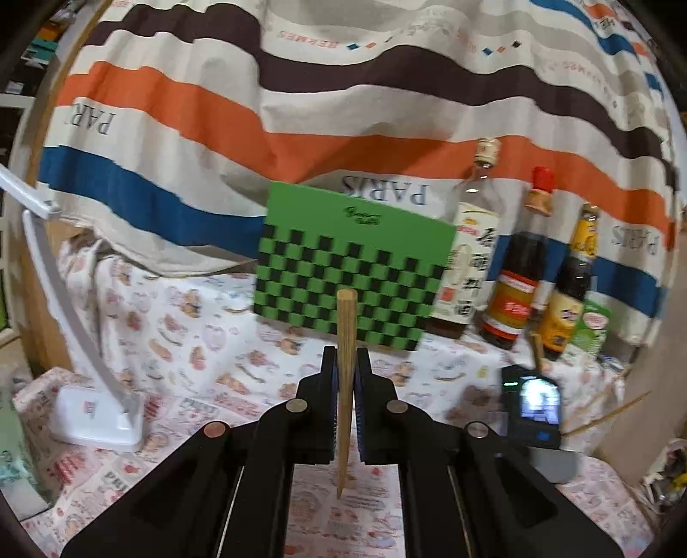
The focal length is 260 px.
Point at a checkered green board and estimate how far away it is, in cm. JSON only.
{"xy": [323, 243], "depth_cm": 22.9}
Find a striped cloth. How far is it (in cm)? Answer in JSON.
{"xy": [187, 105], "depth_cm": 20.7}
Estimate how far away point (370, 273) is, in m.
0.23
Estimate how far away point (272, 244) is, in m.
0.23
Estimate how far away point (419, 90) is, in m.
0.24
